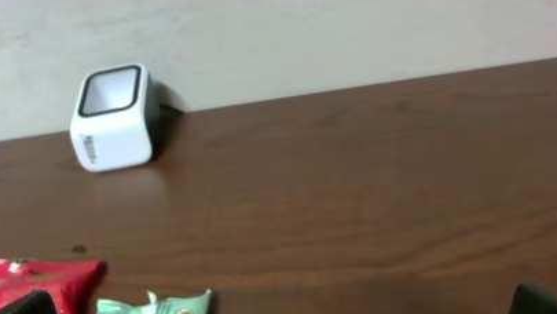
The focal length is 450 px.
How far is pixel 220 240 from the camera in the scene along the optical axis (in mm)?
380

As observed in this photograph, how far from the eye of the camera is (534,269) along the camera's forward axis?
11.63 inches

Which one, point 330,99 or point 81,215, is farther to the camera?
point 330,99

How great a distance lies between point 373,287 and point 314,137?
23.3cm

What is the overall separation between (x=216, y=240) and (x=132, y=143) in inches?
7.54

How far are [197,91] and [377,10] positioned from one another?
0.26m

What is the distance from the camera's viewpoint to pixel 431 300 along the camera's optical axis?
0.29m

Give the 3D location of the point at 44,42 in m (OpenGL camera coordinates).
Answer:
(-0.311, 0.153, -0.592)

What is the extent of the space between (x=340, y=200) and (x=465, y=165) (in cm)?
12.2

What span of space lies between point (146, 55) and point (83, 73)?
0.10 m

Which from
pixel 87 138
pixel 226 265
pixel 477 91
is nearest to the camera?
pixel 226 265

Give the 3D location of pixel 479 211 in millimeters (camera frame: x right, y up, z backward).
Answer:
(160, -43, -354)

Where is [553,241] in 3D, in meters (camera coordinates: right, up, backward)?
(0.195, -0.060, -0.314)

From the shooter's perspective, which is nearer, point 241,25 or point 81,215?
point 81,215

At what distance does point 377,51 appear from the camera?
23.04 inches

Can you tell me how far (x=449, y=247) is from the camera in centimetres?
32.7

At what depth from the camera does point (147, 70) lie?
0.56 meters

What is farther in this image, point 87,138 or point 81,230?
point 87,138

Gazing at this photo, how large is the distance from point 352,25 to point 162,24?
243 millimetres

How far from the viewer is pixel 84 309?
1.099 ft

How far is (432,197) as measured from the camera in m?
0.38

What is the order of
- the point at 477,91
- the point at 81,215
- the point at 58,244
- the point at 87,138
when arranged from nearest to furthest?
the point at 58,244 < the point at 81,215 < the point at 87,138 < the point at 477,91

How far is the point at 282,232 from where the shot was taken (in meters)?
0.38
